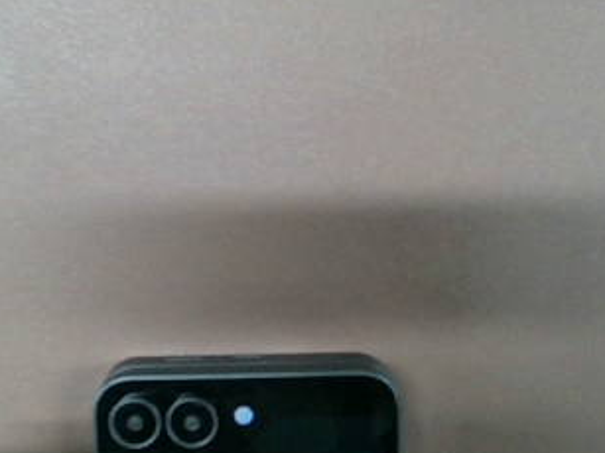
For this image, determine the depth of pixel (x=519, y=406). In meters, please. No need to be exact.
0.19
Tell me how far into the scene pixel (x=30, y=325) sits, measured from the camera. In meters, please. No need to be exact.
0.18
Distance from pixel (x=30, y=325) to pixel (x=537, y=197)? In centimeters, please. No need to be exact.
13
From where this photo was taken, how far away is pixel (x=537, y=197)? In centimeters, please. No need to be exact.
19
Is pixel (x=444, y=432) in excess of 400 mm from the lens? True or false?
false
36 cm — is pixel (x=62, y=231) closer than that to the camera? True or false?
true
